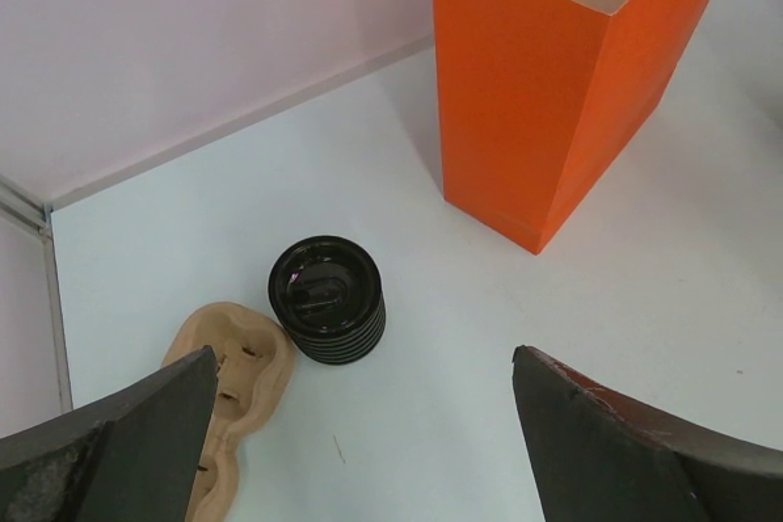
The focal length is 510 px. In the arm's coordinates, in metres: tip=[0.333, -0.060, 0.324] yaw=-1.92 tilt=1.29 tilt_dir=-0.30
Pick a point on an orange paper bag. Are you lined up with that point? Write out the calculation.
Orange paper bag: at (554, 67)
Where the gripper would land if it went straight down: (438, 462)
Offset right in the image ≈ 0.094 m
Offset up in the image ≈ 0.191 m
Image right, in the arm's axes = (cos(yaw), sin(yaw)) = (cos(-1.92), sin(-1.92)) = (-0.342, -0.940)
Image up, in the arm's axes = (-sin(yaw), cos(yaw)) = (0.940, -0.342)
Move = offset right × image right + offset up × image up = 0.094 × (-0.342, -0.940) + 0.191 × (0.940, -0.342) = (0.147, -0.154) m
Goal = tip + move = (0.333, -0.060) + (0.147, -0.154) = (0.480, -0.214) m
Distance to move = √(0.147² + (-0.154)²) = 0.213 m
Lined up (within 0.02 m)? 0.213 ≥ 0.02, so no
